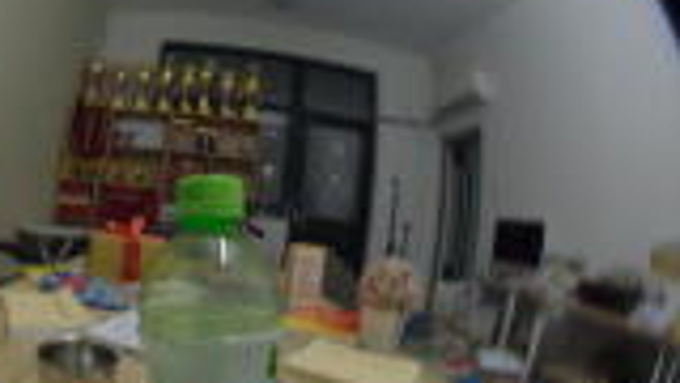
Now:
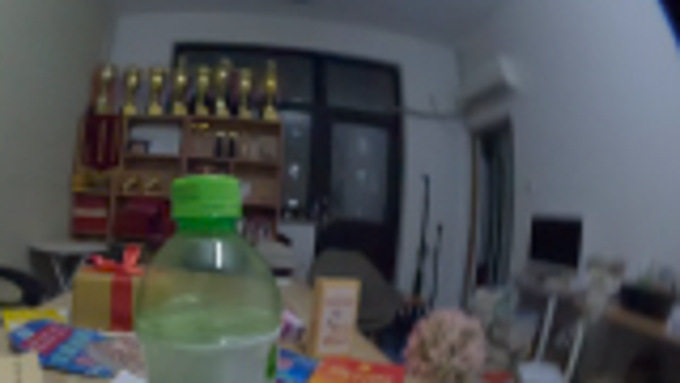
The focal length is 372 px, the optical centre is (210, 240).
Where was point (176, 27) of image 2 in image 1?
[164, 27]
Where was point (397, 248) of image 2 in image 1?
[365, 246]
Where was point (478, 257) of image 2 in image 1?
[444, 257]
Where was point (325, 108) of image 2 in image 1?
[302, 111]
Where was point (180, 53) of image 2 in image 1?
[167, 51]
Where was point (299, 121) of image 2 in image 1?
[277, 122]
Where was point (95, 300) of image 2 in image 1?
[111, 255]
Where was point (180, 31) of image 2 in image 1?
[168, 31]
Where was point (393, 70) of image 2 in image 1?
[370, 77]
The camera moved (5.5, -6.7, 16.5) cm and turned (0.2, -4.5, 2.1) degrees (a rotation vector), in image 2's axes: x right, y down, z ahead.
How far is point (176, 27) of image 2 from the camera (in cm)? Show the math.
In image 1: (164, 27)
Lens distortion: too large to triangulate
Estimated depth: about 307.2 cm
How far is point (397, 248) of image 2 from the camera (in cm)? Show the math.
In image 1: (365, 246)
Lens distortion: too large to triangulate
Estimated depth: about 313.1 cm
